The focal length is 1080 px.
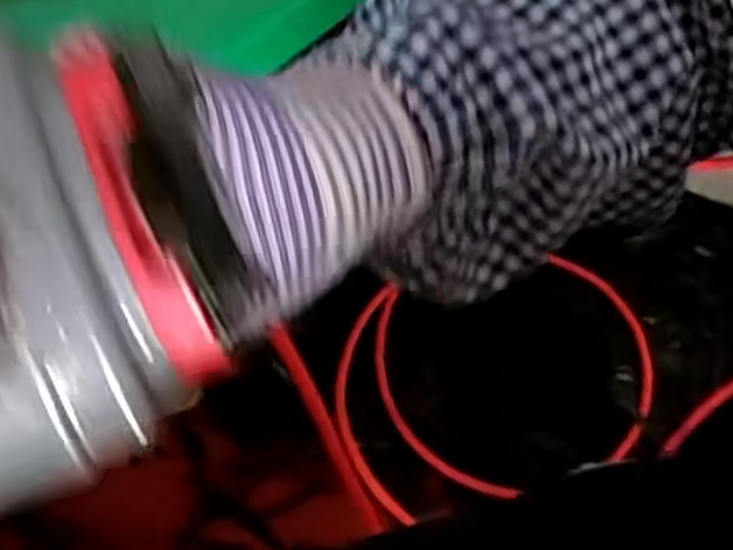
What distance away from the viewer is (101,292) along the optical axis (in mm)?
146

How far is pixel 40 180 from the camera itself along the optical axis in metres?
0.145

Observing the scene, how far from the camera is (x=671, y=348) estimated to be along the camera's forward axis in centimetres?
96.8

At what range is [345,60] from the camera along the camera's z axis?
0.291m

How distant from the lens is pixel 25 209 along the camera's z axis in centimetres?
14.3

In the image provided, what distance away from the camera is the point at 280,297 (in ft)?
0.839

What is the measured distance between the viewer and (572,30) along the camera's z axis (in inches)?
12.85

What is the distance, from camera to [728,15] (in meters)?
0.352

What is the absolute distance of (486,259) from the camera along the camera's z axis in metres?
0.342

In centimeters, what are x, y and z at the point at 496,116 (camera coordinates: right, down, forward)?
(3.6, -4.4, 29.5)
